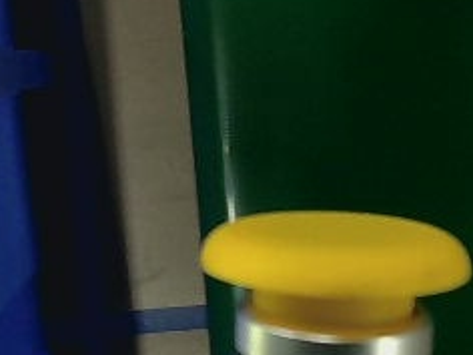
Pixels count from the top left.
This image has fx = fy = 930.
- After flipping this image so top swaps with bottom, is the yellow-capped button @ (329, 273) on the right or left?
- right
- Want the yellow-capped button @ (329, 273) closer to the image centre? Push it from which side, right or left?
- right
